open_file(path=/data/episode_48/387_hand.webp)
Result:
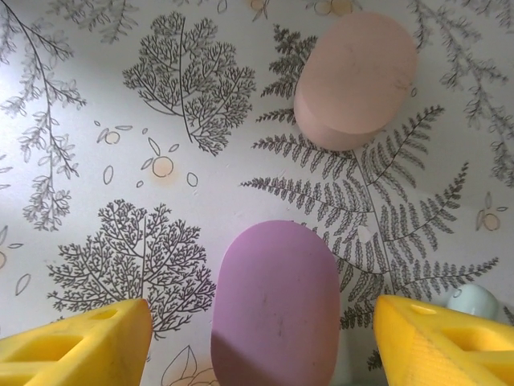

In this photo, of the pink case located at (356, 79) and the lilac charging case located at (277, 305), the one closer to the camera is the lilac charging case.
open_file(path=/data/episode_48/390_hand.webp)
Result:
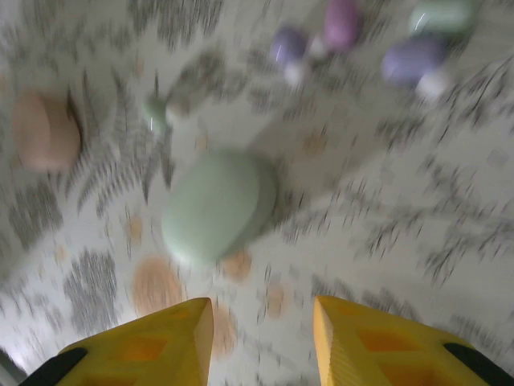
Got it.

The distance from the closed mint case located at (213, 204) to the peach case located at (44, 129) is 14.4cm.
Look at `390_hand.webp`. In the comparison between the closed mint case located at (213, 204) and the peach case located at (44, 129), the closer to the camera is the closed mint case.
